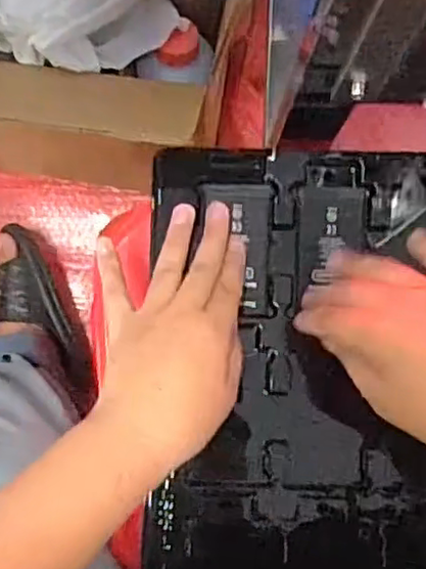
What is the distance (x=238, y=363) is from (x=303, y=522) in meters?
0.118

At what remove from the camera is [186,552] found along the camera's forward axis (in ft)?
1.338

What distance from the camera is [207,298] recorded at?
0.388m

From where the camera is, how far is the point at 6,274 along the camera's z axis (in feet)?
2.866

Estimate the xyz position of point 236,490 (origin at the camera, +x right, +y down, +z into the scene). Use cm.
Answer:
(1.5, 13.3, 41.6)

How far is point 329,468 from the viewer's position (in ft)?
1.371

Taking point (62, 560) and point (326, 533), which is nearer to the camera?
point (62, 560)

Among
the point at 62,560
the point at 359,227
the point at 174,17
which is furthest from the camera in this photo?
the point at 174,17

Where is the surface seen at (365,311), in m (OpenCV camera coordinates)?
(0.076, 0.014, 0.337)

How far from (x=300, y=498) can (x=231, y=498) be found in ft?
0.147

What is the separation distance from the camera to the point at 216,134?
1.918 ft

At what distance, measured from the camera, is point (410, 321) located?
0.328 meters

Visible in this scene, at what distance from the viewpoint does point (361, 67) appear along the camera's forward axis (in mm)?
376

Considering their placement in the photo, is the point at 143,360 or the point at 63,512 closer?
the point at 63,512

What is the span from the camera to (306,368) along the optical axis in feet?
1.395

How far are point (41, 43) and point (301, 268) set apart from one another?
0.397m

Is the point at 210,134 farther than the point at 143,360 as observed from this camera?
Yes

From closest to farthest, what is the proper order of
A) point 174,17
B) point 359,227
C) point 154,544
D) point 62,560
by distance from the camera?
point 62,560 < point 154,544 < point 359,227 < point 174,17

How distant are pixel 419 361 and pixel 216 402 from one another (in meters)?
0.109

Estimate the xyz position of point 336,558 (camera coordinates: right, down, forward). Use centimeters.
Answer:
(7.9, 17.5, 41.0)

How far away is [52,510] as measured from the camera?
1.003 feet

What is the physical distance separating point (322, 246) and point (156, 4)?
0.403 metres

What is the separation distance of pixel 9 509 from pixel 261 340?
0.630 ft
